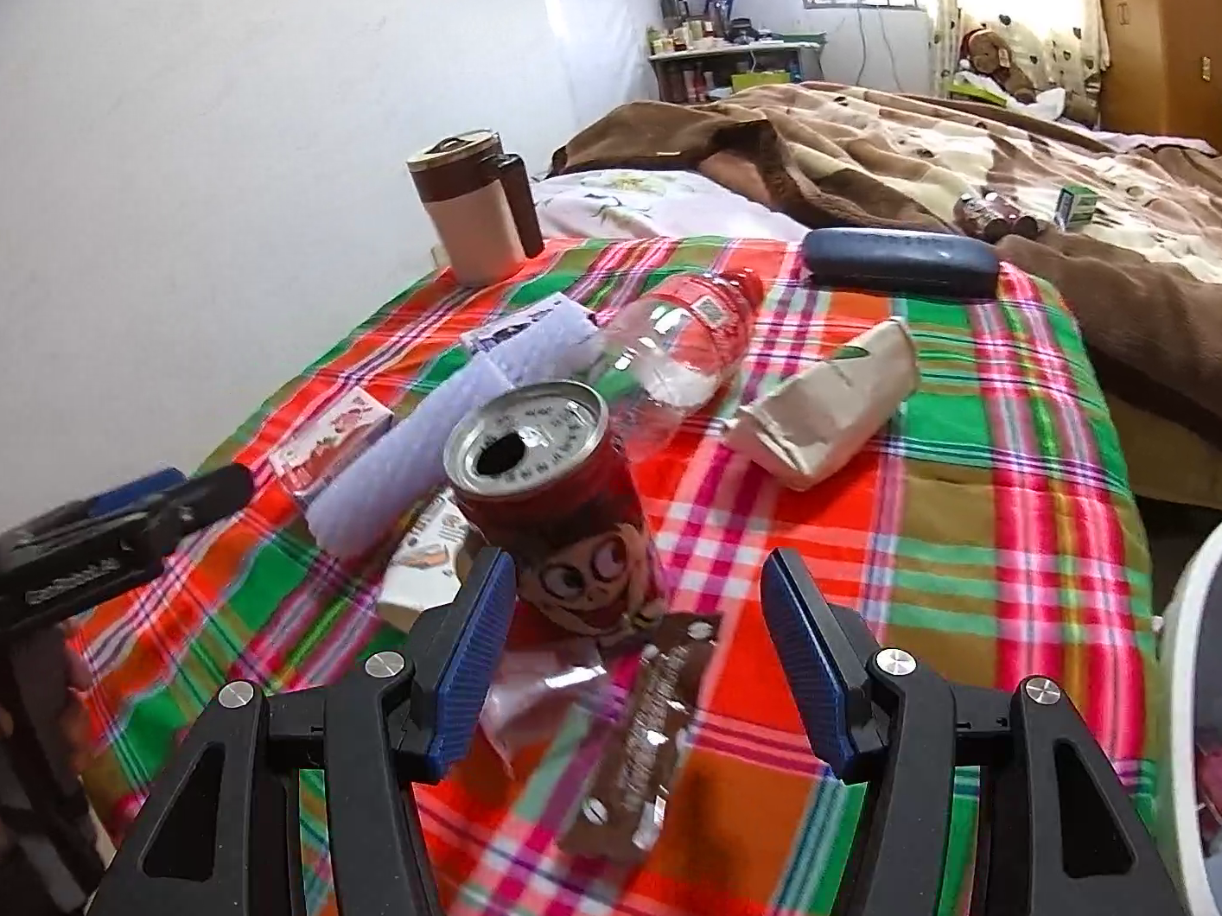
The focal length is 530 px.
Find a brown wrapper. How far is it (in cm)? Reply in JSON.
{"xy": [619, 820], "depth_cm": 11.4}
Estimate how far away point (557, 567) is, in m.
0.137
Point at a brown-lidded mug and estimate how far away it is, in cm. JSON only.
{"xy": [474, 187], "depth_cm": 39.4}
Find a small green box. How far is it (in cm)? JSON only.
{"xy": [1066, 215], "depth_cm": 50.4}
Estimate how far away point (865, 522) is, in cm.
19.0
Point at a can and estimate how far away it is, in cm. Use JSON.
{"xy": [537, 468], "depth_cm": 13.0}
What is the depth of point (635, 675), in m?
0.157
